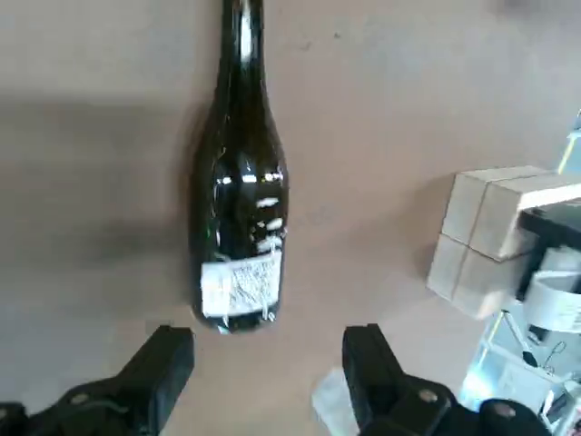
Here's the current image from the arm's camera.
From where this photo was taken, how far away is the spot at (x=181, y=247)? 33.7 centimetres
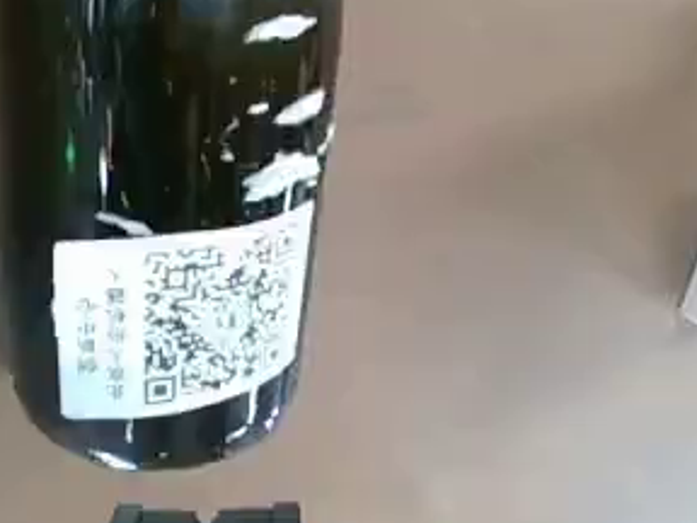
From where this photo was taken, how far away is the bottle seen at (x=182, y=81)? 19.7 centimetres
